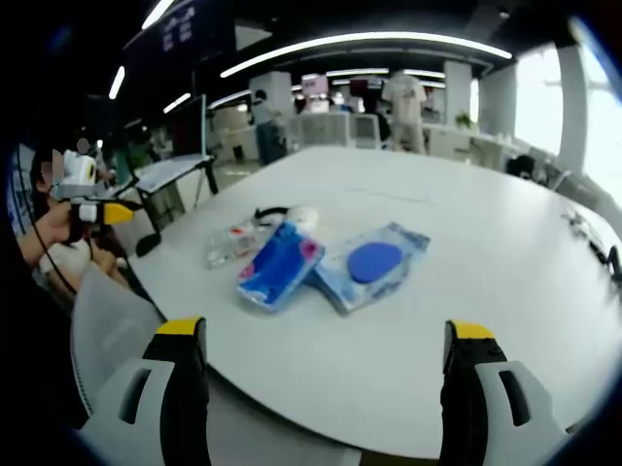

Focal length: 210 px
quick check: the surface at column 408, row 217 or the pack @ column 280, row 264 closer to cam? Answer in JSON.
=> {"value": "pack @ column 280, row 264"}
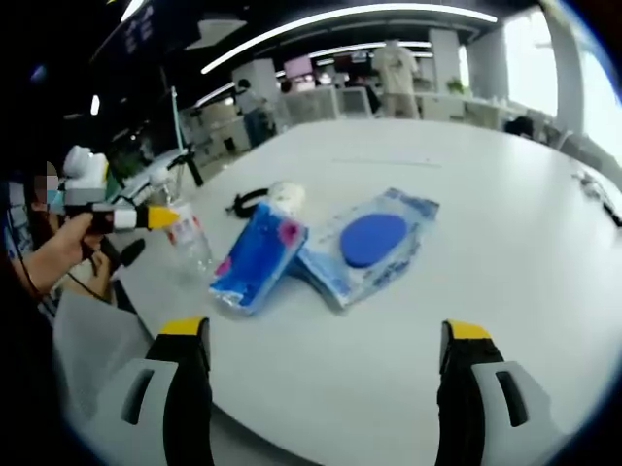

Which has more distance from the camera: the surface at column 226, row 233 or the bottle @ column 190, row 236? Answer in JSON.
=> {"value": "surface at column 226, row 233"}
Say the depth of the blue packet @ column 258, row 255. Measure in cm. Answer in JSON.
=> {"value_cm": 25}
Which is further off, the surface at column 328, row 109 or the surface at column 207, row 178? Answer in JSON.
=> {"value": "surface at column 207, row 178"}
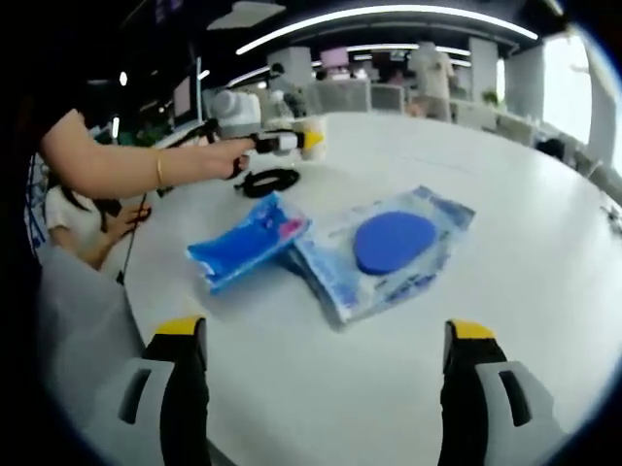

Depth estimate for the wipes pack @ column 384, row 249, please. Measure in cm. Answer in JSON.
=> {"value_cm": 21}
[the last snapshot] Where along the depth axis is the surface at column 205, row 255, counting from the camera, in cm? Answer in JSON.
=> {"value_cm": 19}
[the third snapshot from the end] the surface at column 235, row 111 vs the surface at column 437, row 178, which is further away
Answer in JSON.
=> {"value": "surface at column 235, row 111"}
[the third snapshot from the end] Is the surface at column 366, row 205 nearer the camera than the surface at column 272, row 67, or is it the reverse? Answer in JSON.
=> {"value": "surface at column 366, row 205"}
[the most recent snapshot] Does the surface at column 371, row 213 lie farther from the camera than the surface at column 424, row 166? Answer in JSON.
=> {"value": false}
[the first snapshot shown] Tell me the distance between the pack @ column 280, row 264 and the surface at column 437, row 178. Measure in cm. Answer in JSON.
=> {"value_cm": 67}
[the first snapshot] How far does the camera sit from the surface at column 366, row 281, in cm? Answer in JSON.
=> {"value_cm": 31}
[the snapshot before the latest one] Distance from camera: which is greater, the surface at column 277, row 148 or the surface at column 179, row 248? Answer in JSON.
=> {"value": "surface at column 277, row 148"}
